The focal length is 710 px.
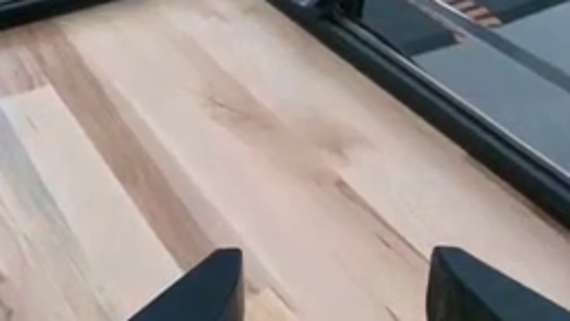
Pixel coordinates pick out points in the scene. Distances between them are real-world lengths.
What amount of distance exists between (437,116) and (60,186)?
0.913ft

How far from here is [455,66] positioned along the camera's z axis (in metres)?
2.201

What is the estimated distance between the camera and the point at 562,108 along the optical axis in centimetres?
204.7

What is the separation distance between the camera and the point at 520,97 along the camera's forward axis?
6.823 feet

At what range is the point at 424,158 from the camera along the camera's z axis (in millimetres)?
510

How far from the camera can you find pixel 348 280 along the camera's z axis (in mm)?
419

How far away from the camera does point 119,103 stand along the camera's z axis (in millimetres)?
549

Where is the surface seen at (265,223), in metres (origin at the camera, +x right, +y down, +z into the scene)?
(-0.013, 0.041, 0.452)

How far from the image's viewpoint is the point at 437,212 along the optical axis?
466mm

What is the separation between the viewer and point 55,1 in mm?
653

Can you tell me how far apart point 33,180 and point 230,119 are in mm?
151

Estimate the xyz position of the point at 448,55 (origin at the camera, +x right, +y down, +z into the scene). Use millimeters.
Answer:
(522, -335, 2259)

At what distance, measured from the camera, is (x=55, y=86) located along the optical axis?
1.856 feet

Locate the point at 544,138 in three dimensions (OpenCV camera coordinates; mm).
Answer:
(703, -59, 1918)

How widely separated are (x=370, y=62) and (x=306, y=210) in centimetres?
17.5

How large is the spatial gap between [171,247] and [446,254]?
34.9 centimetres

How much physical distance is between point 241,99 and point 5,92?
0.623ft
